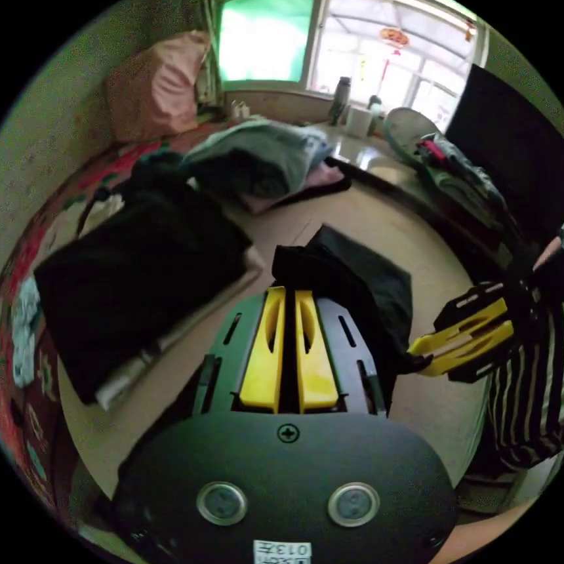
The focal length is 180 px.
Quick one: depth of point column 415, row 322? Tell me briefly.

About 294 millimetres from the camera.

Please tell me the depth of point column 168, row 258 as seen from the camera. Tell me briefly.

I'd say 228 millimetres.

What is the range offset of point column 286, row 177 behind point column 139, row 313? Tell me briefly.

114 millimetres farther.

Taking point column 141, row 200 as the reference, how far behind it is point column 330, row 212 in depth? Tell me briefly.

Around 166 millimetres, I think.

